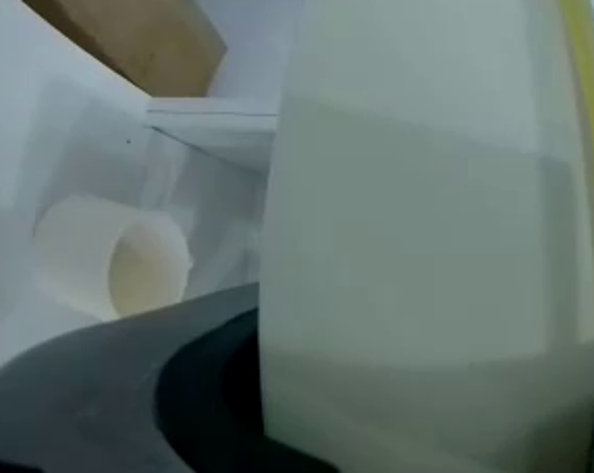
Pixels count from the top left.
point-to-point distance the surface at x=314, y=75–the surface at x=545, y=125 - 3 inches
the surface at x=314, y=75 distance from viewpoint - 3 inches
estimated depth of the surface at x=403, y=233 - 3 inches
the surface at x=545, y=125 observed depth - 2 inches
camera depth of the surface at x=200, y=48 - 18 inches
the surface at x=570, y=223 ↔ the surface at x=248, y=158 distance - 14 inches
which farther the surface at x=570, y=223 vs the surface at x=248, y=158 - The surface at x=248, y=158
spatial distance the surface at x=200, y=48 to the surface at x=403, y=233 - 20 inches
